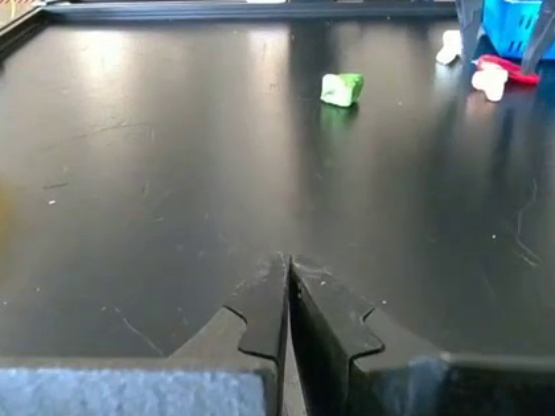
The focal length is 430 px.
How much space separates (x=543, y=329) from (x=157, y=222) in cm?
19.4

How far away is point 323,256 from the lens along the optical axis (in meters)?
0.222

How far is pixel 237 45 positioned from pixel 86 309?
0.351 metres

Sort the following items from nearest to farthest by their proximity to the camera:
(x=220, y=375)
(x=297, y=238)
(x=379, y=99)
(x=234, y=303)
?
(x=220, y=375) → (x=234, y=303) → (x=297, y=238) → (x=379, y=99)

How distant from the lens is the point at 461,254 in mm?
225

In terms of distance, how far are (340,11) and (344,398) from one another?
0.547 meters

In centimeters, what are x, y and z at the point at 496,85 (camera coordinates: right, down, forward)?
(18.0, -10.2, 36.2)

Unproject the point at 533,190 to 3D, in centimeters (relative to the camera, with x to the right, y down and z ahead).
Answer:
(15.4, -1.0, 26.7)

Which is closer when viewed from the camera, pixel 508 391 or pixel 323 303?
pixel 508 391

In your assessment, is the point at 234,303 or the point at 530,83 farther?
the point at 530,83

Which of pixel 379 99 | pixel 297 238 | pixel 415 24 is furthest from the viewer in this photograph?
pixel 415 24

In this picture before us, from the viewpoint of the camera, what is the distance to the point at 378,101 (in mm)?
358

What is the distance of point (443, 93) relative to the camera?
371 mm

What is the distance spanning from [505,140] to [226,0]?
0.395m

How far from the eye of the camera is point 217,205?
253 mm

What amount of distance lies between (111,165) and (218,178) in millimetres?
77

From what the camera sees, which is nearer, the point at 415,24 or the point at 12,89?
the point at 12,89

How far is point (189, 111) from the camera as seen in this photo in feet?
1.131

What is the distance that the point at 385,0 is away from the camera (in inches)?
21.01

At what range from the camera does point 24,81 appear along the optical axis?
0.396 meters

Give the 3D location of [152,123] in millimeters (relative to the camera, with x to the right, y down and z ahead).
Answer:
(-99, -67, 331)

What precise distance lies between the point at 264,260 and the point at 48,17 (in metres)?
0.517

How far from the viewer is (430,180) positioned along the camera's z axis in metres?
0.275
